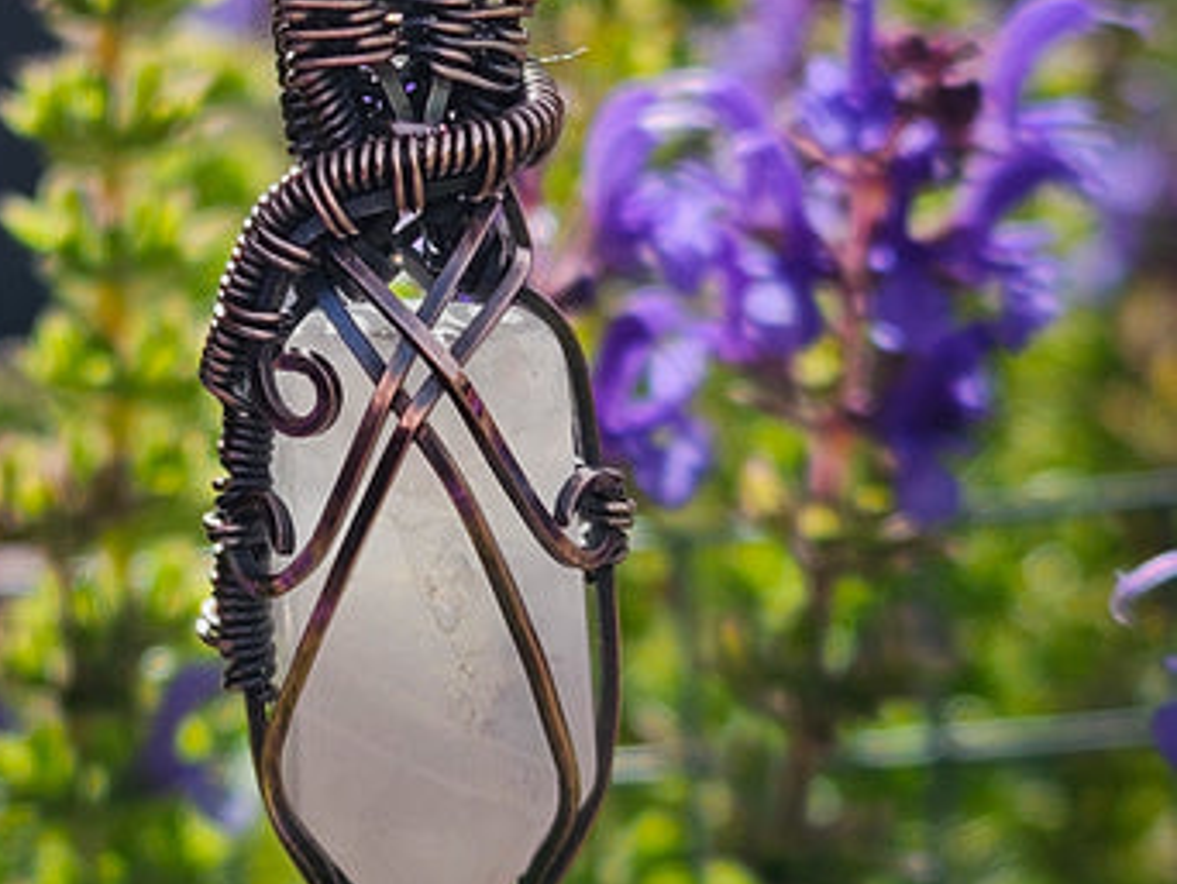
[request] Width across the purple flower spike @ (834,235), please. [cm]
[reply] 4.0 cm
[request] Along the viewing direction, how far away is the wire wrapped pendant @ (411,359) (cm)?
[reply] 18.0 cm
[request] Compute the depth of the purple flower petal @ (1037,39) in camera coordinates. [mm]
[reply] 230 mm
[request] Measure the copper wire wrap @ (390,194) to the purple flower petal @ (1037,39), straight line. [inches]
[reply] 2.5 in
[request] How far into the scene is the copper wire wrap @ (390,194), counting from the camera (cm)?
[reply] 18.3 cm
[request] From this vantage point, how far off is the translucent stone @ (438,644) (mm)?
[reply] 183 mm
